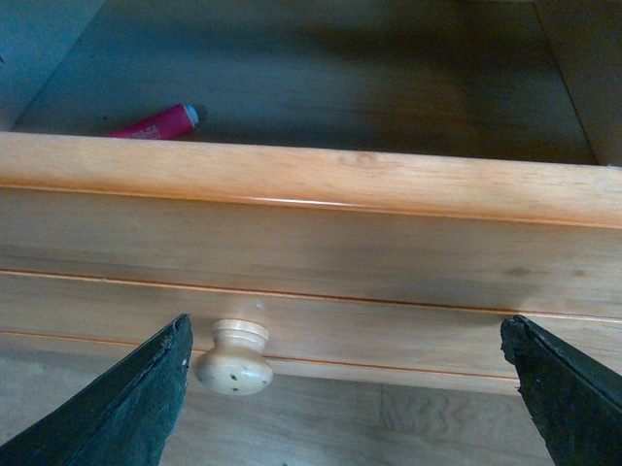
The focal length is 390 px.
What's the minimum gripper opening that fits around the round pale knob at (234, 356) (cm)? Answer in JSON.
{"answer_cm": 1.8}
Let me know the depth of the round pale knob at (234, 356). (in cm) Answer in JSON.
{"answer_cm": 10.3}
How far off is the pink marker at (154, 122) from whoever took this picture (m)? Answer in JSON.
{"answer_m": 0.224}
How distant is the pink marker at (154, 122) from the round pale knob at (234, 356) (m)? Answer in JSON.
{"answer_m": 0.171}
